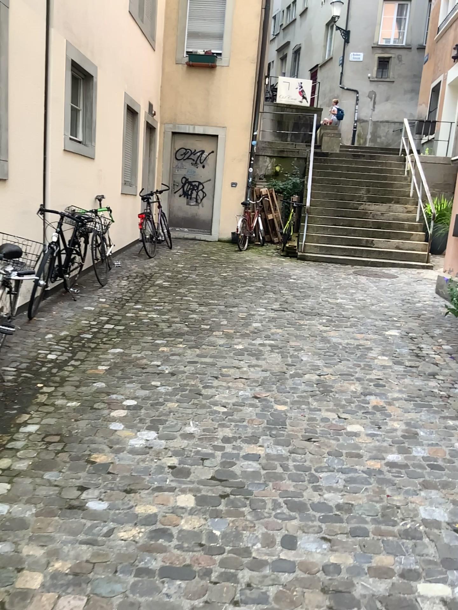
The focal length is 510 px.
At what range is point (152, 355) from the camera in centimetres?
415

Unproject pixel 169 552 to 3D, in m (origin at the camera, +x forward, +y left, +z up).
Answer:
(2.07, 0.24, -1.04)

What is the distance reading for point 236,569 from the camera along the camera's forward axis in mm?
2002

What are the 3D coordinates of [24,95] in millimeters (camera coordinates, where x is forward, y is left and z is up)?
(4840, 1945, 1935)

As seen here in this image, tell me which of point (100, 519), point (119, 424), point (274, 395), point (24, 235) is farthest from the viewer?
point (24, 235)

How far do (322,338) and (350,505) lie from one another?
2469mm

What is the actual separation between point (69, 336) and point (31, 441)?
1709mm

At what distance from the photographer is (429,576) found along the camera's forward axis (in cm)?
201

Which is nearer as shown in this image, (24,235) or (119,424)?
(119,424)

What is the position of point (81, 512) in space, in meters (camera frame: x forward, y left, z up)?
(2.28, 0.66, -0.96)

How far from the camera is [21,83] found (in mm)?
4777

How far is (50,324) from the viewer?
15.4 ft

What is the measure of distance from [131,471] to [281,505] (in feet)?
2.54

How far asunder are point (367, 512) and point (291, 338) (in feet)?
8.08

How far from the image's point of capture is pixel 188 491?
2451 millimetres

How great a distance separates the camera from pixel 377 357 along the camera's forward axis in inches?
172

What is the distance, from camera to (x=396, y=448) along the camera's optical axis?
9.62 feet

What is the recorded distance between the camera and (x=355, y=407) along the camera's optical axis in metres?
3.41

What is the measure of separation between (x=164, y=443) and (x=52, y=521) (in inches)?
30.7

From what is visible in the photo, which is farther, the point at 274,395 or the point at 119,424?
the point at 274,395

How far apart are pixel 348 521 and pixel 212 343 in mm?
2401

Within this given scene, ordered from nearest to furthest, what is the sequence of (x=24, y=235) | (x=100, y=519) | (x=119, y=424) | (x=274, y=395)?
(x=100, y=519) < (x=119, y=424) < (x=274, y=395) < (x=24, y=235)
